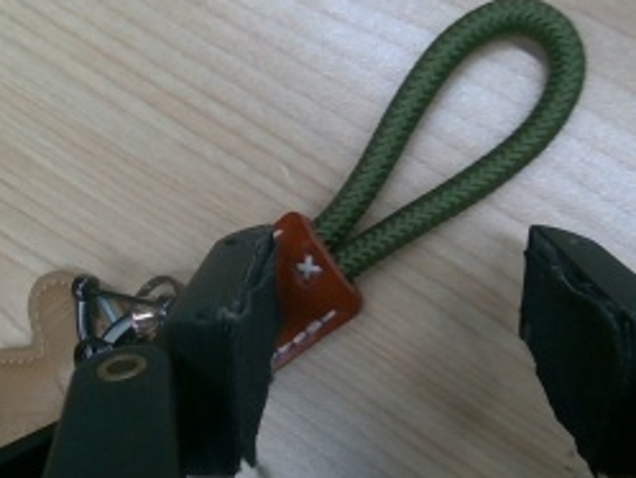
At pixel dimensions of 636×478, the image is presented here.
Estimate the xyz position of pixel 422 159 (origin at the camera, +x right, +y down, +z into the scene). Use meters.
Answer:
(0.022, -0.017, 0.116)

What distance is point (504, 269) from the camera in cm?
11.2

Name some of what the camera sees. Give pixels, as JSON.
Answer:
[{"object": "green cord keychain", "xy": [468, 123]}]

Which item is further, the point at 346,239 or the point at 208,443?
the point at 346,239

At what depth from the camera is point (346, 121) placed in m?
0.119

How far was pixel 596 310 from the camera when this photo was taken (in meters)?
0.069

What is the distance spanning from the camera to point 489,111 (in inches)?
4.44

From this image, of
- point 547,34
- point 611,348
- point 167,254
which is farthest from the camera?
point 167,254

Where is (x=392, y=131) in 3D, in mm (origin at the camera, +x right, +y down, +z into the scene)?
(15, -22, 112)

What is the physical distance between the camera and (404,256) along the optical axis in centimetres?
11.7

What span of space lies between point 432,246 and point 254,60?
5.6 centimetres

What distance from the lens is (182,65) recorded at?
0.127m

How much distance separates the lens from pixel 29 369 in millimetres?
132

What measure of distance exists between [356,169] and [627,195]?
0.180ft

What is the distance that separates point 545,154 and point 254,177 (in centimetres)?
6.2

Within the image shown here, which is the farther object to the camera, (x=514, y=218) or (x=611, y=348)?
(x=514, y=218)

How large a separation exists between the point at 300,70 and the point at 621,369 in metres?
0.087

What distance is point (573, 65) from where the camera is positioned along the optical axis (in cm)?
10.5
